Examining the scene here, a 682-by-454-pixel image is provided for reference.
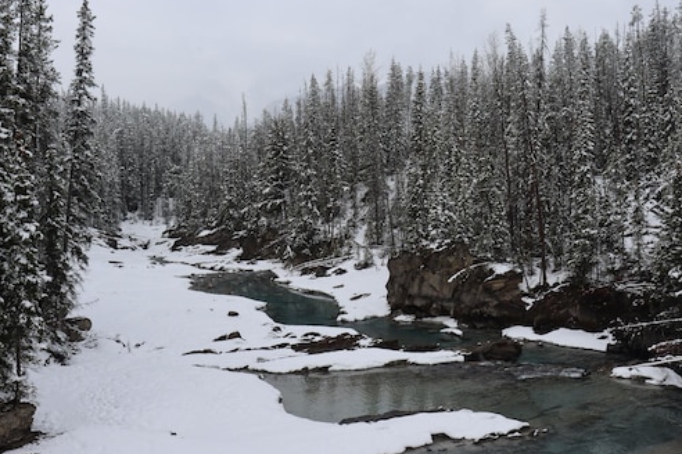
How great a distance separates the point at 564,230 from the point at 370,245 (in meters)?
31.9

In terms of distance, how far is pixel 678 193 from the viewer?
32.2 meters

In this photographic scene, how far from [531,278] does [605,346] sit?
504 inches

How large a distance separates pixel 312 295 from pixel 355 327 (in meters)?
16.5

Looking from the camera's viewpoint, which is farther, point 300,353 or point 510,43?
point 510,43

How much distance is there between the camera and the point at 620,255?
4285cm

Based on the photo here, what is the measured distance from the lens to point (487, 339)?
4025 centimetres

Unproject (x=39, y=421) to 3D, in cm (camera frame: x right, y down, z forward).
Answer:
(-1153, 743, 2123)

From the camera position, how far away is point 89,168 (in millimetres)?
34092

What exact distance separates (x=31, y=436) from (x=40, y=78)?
19.5m

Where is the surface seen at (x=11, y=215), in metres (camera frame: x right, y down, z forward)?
(-11.90, -0.44, 19.74)

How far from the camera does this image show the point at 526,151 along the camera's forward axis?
49981 millimetres

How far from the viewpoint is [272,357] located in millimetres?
33706

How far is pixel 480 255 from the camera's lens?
51.1 meters

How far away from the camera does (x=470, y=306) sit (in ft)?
153

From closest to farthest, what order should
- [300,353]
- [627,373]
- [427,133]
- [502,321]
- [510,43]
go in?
[627,373] < [300,353] < [502,321] < [510,43] < [427,133]

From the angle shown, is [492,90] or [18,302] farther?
[492,90]

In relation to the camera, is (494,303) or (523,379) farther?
(494,303)

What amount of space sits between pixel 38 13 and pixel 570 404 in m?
35.1

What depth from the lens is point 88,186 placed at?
112ft

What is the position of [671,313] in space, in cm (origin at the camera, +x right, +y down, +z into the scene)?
(1991, 519, 3310)

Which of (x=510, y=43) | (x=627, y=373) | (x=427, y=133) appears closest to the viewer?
(x=627, y=373)

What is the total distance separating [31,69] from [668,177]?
46.7 m
